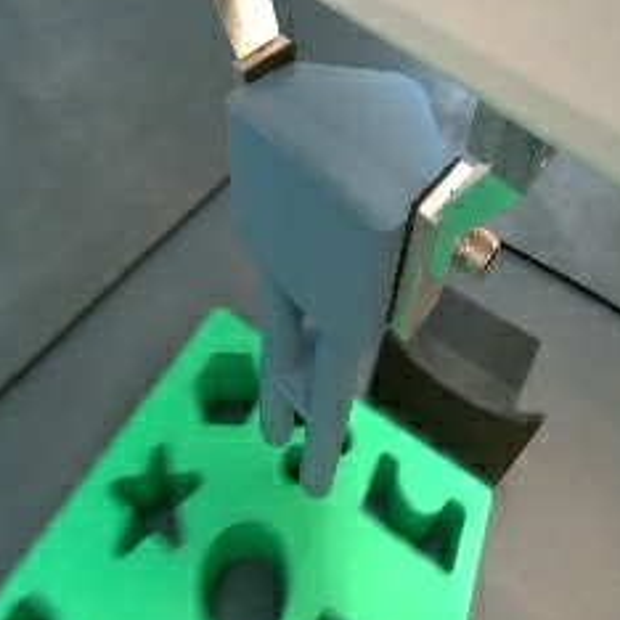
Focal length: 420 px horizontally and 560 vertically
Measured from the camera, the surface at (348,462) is 28 cm away.
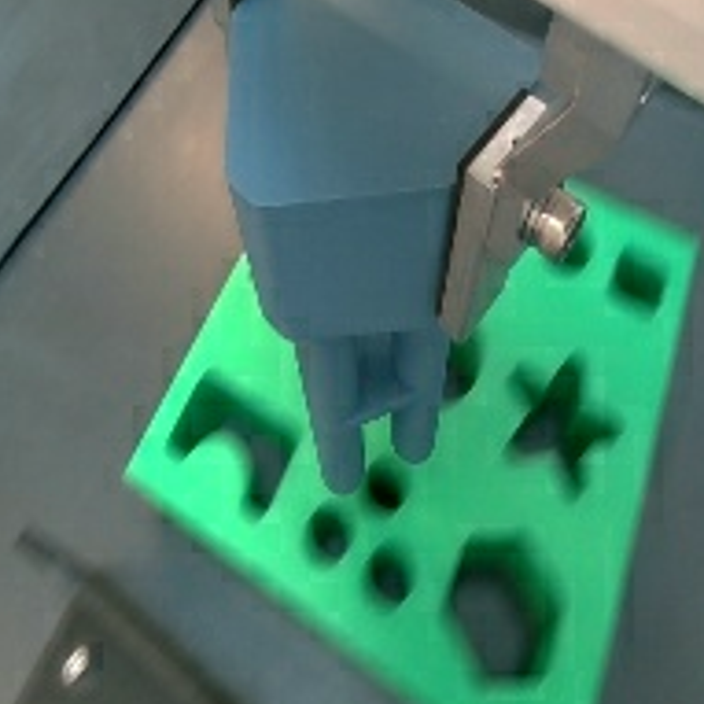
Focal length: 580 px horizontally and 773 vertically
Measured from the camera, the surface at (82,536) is 33 cm away.
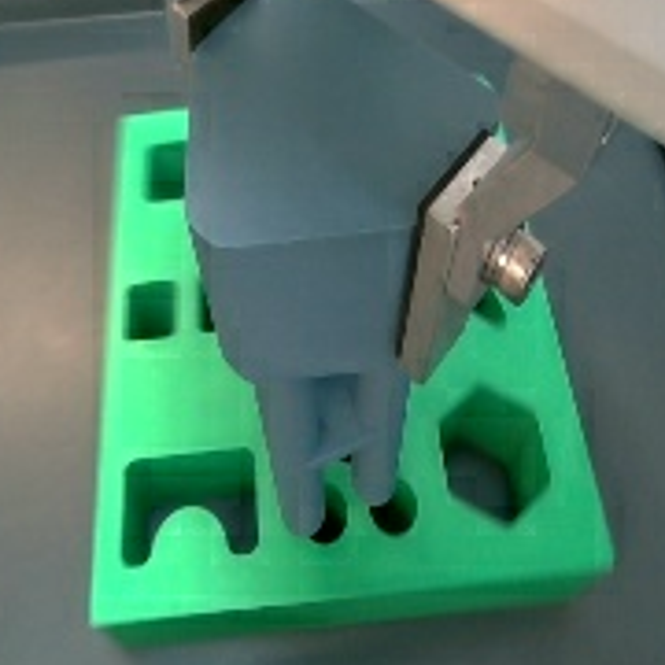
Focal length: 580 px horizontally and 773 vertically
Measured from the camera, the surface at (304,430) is 18 cm away.
